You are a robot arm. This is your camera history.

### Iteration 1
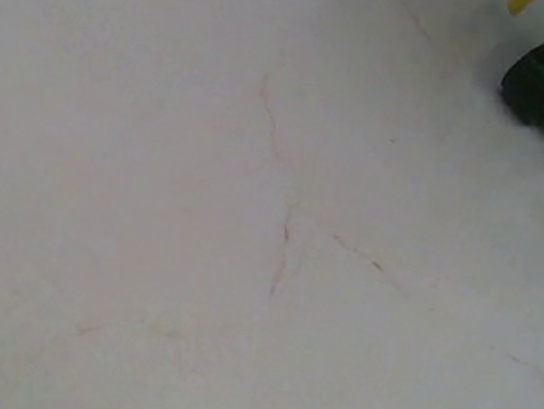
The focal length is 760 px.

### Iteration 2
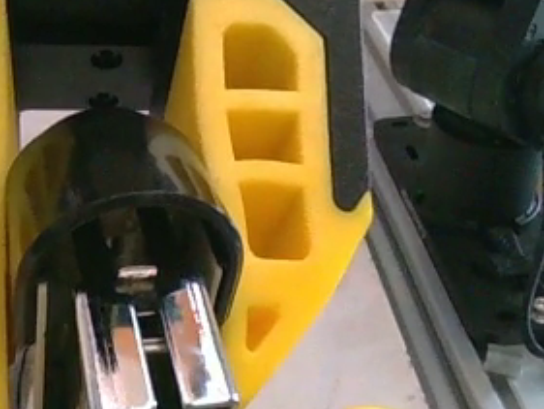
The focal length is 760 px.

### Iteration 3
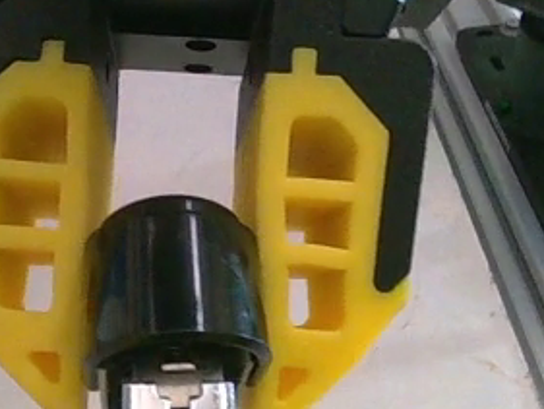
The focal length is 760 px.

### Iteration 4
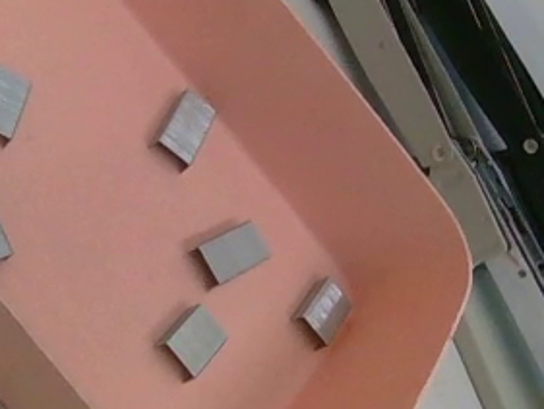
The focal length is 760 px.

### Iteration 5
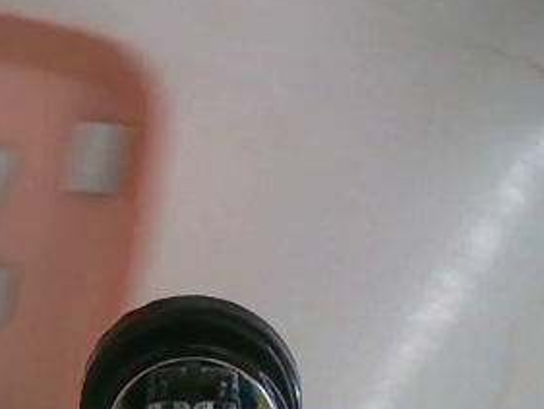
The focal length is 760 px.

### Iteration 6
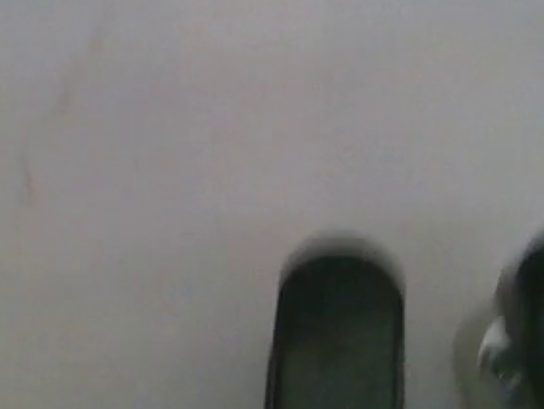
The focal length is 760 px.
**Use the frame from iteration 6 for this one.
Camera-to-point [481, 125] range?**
Looking through the camera, point [481, 125] is about 26.3 cm away.

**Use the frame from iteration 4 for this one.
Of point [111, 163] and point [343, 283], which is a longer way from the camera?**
Between point [111, 163] and point [343, 283], the one lying at greater depth is point [343, 283].

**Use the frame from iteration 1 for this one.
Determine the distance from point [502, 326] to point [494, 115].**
Point [494, 115] lies at a distance from point [502, 326] of about 10.4 cm.

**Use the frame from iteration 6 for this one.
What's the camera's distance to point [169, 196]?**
The z-distance from the camera to point [169, 196] is 25.0 cm.

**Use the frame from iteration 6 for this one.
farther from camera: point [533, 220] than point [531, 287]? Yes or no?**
yes

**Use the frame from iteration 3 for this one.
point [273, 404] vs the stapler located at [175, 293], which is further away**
Of the two, point [273, 404] and the stapler located at [175, 293], the farther is point [273, 404].

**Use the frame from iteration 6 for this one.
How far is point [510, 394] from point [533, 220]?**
The distance of point [510, 394] from point [533, 220] is about 5.8 cm.

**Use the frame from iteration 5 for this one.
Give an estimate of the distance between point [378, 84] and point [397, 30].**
The 3D distance between point [378, 84] and point [397, 30] comes to 1.8 cm.

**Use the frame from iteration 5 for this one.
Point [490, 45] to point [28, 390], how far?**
The vector from point [490, 45] to point [28, 390] has a length of 17.7 cm.

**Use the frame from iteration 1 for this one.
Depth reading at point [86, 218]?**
The distance between the lens and point [86, 218] is 22.6 cm.

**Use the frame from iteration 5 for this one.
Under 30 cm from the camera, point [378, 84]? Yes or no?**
yes

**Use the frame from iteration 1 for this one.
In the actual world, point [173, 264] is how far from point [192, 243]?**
Measured point to point, point [173, 264] and point [192, 243] are 1.1 cm apart.

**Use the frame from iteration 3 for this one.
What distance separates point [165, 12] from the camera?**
The estimated depth of point [165, 12] from the camera is 14.4 cm.

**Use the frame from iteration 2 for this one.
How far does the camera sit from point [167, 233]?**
The camera sees point [167, 233] at a depth of 8.7 cm.

